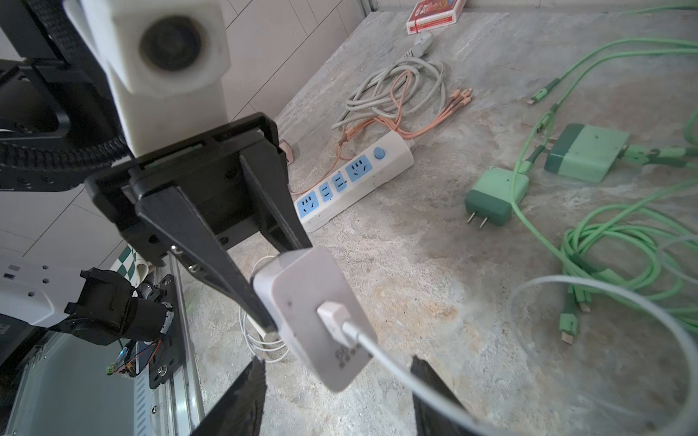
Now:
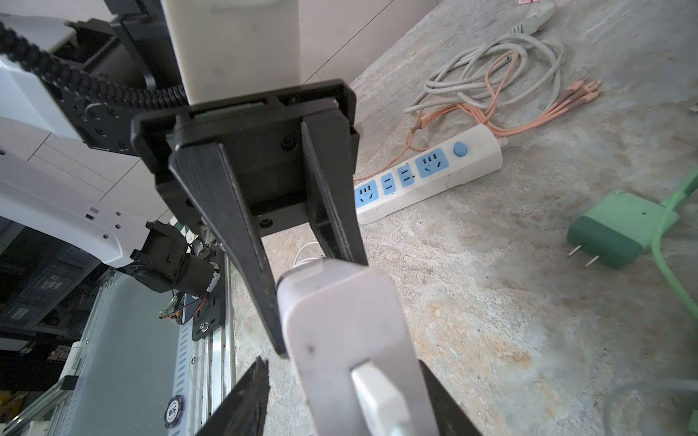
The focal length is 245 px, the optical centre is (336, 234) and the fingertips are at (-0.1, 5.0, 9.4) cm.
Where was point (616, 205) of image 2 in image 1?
[490, 177]
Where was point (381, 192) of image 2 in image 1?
[321, 199]
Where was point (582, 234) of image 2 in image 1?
[473, 203]
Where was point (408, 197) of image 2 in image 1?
[345, 200]
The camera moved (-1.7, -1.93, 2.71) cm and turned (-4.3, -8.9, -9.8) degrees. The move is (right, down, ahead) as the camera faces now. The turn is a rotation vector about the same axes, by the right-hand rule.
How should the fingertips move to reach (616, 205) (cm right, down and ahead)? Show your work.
Match in image 1: (490, 177)
Lens distortion: small
Corrected for the turn = (490, 177) rotated by (4.3, 8.9, 9.8) degrees = (564, 184)
Disparity in x = 564 - 616 = -52 px
Pixels from centre = 564 - 336 = 228 px
Depth = (focal length * move right - pixels from centre * move ahead) / disparity = (245 * (-1.7) - 228 * 2.71) / (-52) = (-416.5 - 617.88) / (-52) = -1034.38 / (-52) = 19.9 cm
Right of the camera = (x - centre x) * depth / focal length = (616 - 336) * 19.9 / 245 = 22.7 cm
Down from the camera = (y - centre y) * depth / focal length = (205 - 234) * 19.9 / 245 = -2.4 cm
From the fingertips = (right, down, depth) - fingertips = (22.7, -2.4, 19.9) - (-0.1, 5.0, 9.4) = (22.8, -7.4, 10.5) cm
Would the fingertips close on that exact spot? no
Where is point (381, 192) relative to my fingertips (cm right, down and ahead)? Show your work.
Match in image 1: (321, 199)
Lens distortion: small, but non-square pixels can throw off triangulation
Depth ≈ 32.5 cm
Right of the camera ≈ 6.0 cm
Down from the camera ≈ -5.3 cm
From the fingertips = (right, down, depth) - fingertips = (6.0, -5.3, 32.5) - (-0.1, 5.0, 9.4) = (6.1, -10.3, 23.1) cm
Would the fingertips close on that exact spot? no
